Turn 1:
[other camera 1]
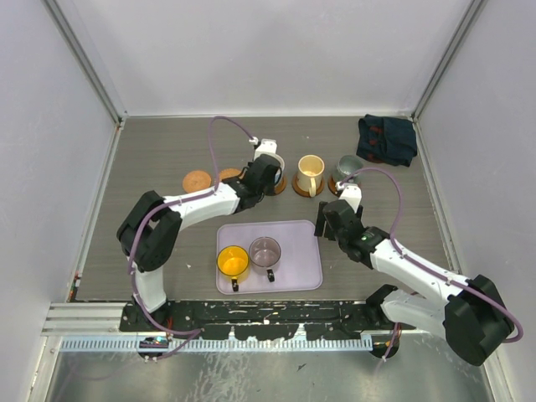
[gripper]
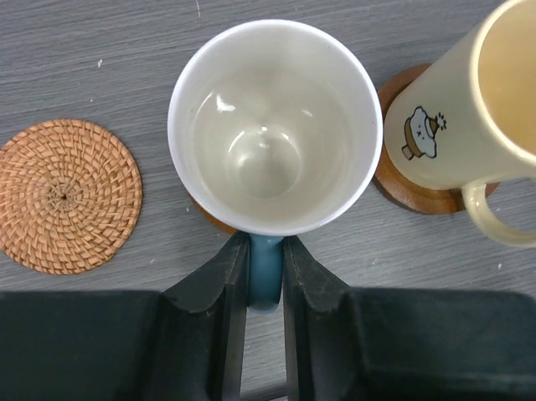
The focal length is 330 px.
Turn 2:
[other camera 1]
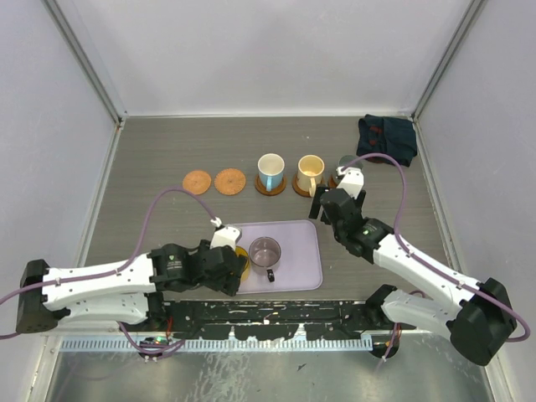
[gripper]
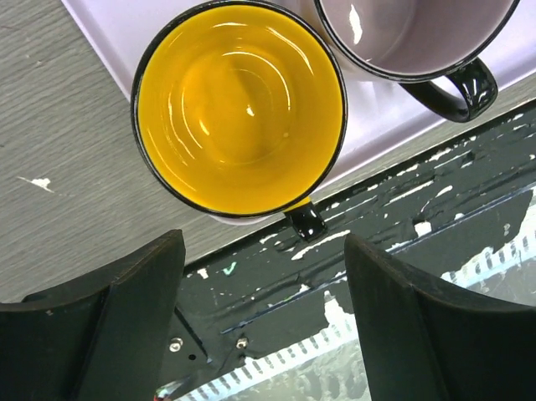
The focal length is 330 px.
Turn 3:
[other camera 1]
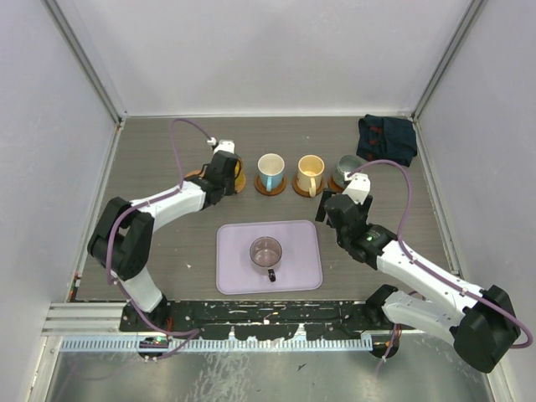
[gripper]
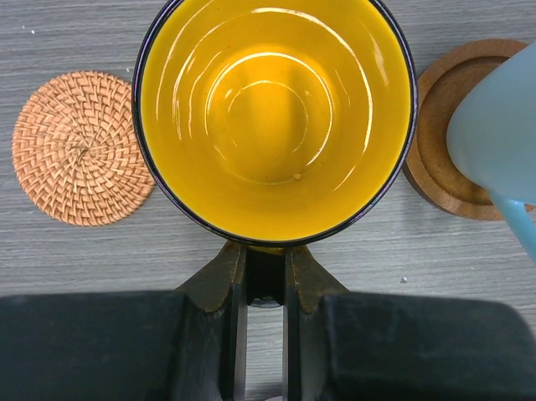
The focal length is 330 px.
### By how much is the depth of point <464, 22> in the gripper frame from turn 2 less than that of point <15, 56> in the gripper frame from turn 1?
8.0 centimetres

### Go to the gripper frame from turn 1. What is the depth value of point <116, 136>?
About 23.0 centimetres

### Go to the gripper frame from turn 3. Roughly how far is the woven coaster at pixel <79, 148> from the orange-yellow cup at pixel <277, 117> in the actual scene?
About 14.3 centimetres

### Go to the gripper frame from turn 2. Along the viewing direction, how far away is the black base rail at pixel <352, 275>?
About 13.5 centimetres

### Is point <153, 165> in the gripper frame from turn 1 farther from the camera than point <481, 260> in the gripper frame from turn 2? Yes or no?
No

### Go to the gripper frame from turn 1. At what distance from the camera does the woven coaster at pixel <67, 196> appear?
About 22.0 centimetres

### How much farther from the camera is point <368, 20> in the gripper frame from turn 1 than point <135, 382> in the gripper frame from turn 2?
15.1 centimetres

